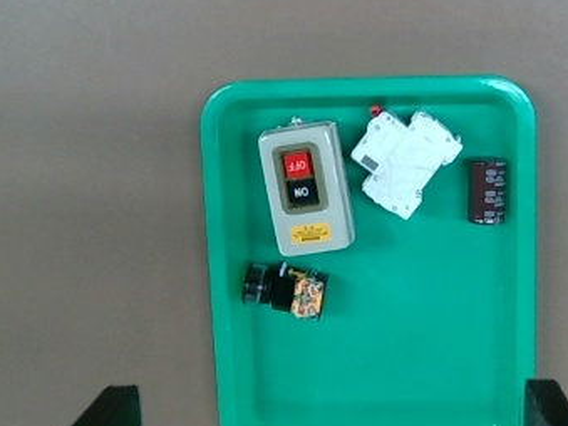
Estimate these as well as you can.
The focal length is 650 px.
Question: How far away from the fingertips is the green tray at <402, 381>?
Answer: 42.0 cm

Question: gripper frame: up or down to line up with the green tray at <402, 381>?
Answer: down

